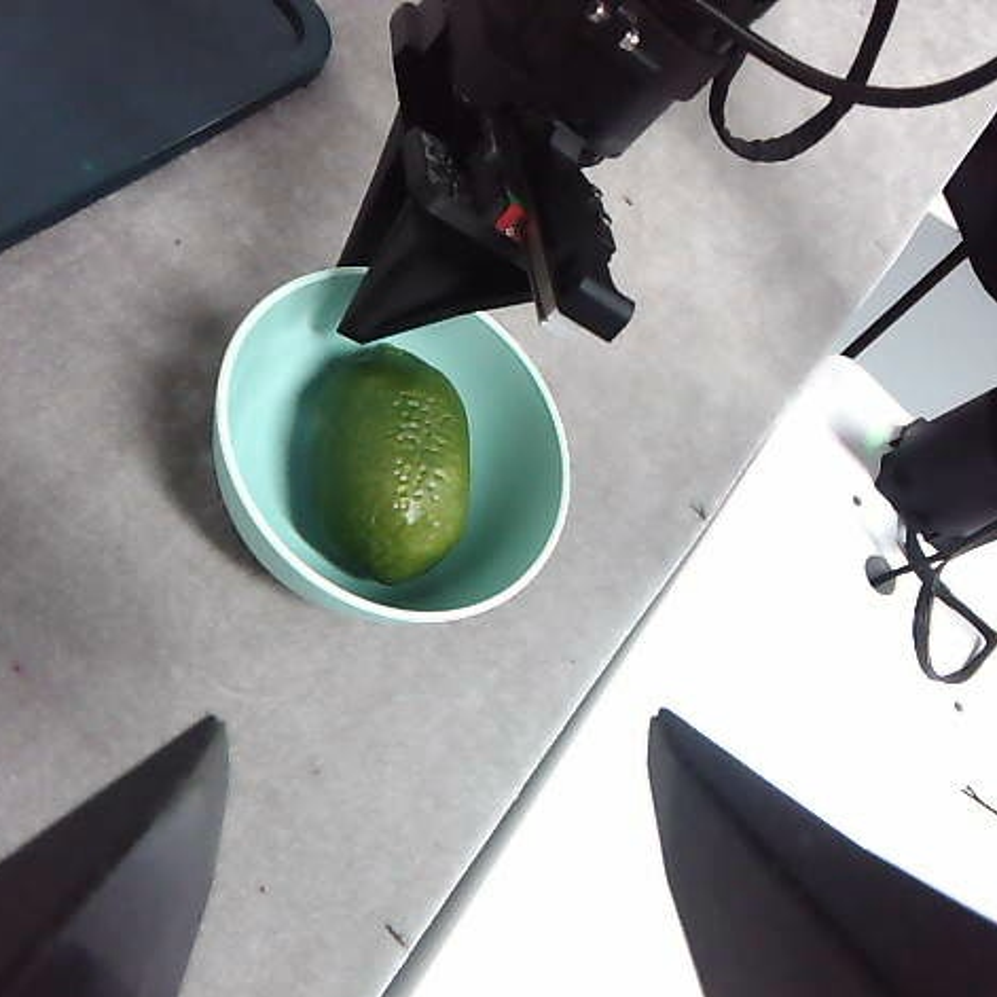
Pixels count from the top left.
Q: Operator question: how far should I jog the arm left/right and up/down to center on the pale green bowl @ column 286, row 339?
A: 54 millimeters to the left / 11 millimeters up
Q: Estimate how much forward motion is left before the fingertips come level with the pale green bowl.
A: roughly 222 millimeters
